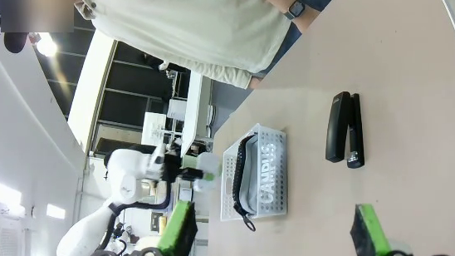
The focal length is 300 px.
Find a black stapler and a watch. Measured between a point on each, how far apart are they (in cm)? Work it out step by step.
Black stapler: pixel (344, 115), depth ≈ 44.9 cm
Watch: pixel (297, 7), depth ≈ 72.3 cm
Difference in the image plane ≈ 27.5 cm
Depth difference = 72.3 - 44.9 = 27.4 cm
Distance = √(difference in the image plane² + depth difference²) = √(27.5² + 27.4²) = 38.8 cm
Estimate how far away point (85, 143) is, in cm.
560.3
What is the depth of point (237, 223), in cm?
93.3
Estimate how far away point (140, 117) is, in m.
6.50
